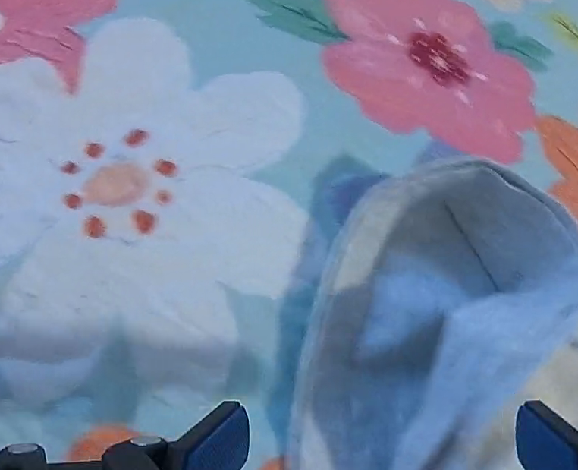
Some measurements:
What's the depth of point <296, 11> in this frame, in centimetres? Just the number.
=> 28.5
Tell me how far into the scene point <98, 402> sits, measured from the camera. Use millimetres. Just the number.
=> 169
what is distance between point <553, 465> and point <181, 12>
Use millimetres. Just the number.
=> 241
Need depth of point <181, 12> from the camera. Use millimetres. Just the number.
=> 254
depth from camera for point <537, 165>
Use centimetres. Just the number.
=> 30.1
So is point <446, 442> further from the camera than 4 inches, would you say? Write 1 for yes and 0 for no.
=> 1
